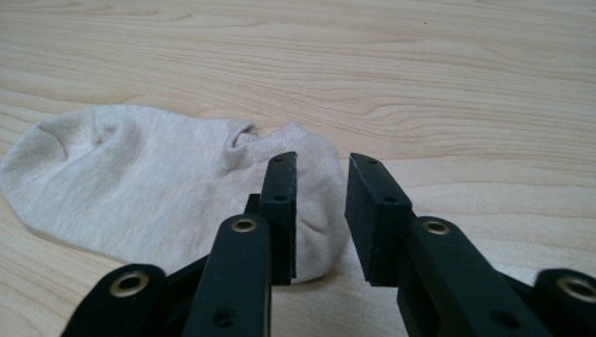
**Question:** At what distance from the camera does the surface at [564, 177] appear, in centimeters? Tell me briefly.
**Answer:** Measured from the camera, the surface at [564, 177] is 14.4 cm away.

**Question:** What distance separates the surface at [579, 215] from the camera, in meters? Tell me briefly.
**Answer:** The surface at [579, 215] sits 0.133 m from the camera.

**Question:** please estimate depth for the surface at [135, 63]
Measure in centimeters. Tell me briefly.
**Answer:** In camera coordinates, the surface at [135, 63] has a depth of 21.6 cm.

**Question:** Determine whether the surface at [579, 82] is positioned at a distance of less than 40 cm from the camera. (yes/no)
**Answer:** Yes

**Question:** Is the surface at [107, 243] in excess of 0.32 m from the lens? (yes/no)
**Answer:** No

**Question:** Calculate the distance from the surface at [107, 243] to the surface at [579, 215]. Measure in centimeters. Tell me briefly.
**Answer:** The estimated distance from the surface at [579, 215] to the surface at [107, 243] is 20.9 cm.

